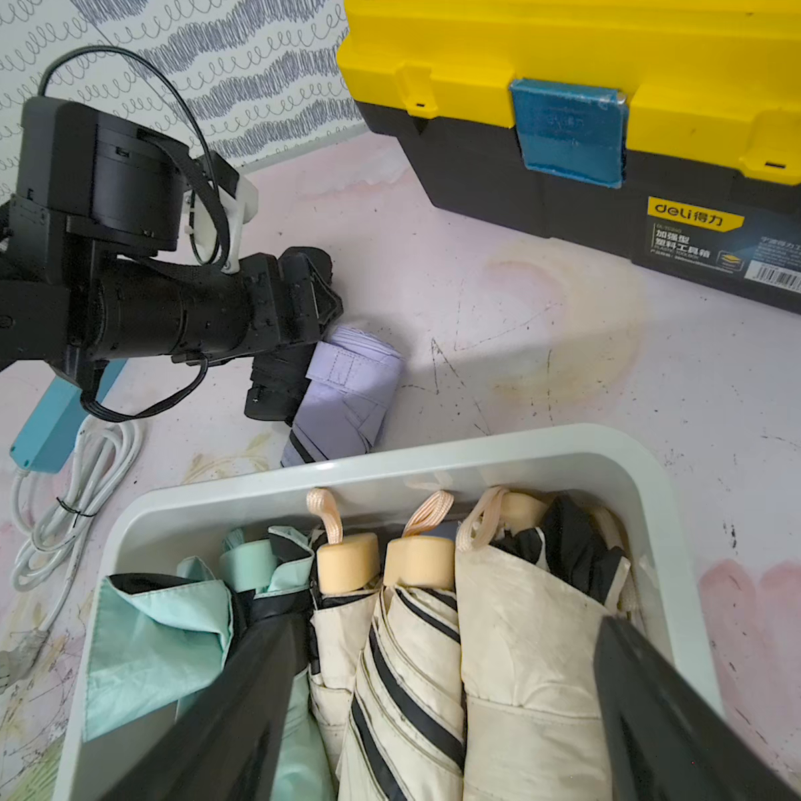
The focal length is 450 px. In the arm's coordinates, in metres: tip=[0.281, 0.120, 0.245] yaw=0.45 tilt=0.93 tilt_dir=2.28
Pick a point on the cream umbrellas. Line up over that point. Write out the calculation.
Cream umbrellas: pixel (526, 623)
Spot straight below the gripper: (524, 630)
Error right in the image ~ 0.001 m
Error up in the image ~ 0.003 m
Image right, in the arm's axes = (cos(yaw), sin(yaw)) = (cos(0.45), sin(0.45)) = (0.900, 0.435)
Image up, in the arm's axes = (-sin(yaw), cos(yaw)) = (-0.435, 0.900)
Move = error right * image right + error up * image up = 0.001 * (0.900, 0.435) + 0.003 * (-0.435, 0.900) = (0.000, 0.003) m
Goal = tip + move = (0.281, 0.120) + (0.000, 0.003) = (0.281, 0.123) m
Distance to move = sqrt(0.000**2 + 0.003**2) = 0.003 m
Lined up before the move (within 0.02 m)? 0.003 < 0.02, so yes
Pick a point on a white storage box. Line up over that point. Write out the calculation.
White storage box: pixel (428, 464)
Spot straight below the gripper: (524, 630)
Error right in the image ~ -0.036 m
Error up in the image ~ 0.063 m
Image right, in the arm's axes = (cos(yaw), sin(yaw)) = (cos(0.45), sin(0.45)) = (0.900, 0.435)
Image up, in the arm's axes = (-sin(yaw), cos(yaw)) = (-0.435, 0.900)
Move = error right * image right + error up * image up = -0.036 * (0.900, 0.435) + 0.063 * (-0.435, 0.900) = (-0.060, 0.041) m
Goal = tip + move = (0.281, 0.120) + (-0.060, 0.041) = (0.221, 0.161) m
Distance to move = sqrt((-0.060)**2 + 0.041**2) = 0.073 m
Lined up before the move (within 0.02 m)? 0.073 >= 0.02, so no
